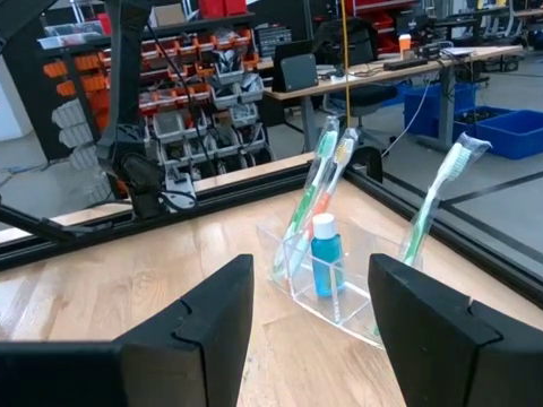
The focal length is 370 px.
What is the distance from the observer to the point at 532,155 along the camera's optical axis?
8.764 ft

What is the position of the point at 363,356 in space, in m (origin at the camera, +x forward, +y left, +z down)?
(0.333, -0.085, 0.141)

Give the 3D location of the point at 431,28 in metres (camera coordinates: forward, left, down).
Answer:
(3.150, -1.394, -1.522)

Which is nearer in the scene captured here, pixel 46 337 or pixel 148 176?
pixel 46 337

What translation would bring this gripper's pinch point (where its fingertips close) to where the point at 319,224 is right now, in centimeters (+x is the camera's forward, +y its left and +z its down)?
(26.7, -3.8, 0.3)

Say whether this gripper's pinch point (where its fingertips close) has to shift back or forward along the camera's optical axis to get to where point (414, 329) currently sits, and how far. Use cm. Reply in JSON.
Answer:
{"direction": "back", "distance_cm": 3.2}

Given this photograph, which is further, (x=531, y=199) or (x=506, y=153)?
(x=506, y=153)

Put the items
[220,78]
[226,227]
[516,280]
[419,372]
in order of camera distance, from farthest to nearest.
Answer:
1. [220,78]
2. [226,227]
3. [516,280]
4. [419,372]

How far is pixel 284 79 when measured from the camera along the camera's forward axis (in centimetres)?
212.2

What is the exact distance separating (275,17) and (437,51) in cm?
236.2

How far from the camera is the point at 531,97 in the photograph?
3917 millimetres

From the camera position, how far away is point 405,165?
112.43 inches

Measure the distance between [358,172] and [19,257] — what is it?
589 millimetres

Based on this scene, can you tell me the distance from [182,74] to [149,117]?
1.025ft

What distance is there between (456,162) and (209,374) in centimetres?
30.5

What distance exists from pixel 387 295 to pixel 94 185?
2.828 meters

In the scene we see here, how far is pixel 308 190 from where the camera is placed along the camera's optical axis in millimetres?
424

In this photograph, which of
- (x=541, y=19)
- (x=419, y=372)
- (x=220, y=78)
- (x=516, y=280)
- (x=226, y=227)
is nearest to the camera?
(x=419, y=372)

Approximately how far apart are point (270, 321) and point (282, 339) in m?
0.030

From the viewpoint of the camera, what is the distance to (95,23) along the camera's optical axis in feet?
7.537

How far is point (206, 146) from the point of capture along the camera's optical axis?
2.227m

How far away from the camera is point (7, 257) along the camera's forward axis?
0.585 metres

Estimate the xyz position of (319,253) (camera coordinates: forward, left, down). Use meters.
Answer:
(0.385, -0.051, 0.053)

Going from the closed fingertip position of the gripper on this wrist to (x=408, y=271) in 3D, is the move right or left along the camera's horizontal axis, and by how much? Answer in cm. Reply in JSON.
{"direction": "right", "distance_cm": 2.2}

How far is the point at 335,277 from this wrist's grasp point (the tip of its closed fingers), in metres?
0.287

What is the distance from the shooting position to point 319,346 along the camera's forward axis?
13.84 inches
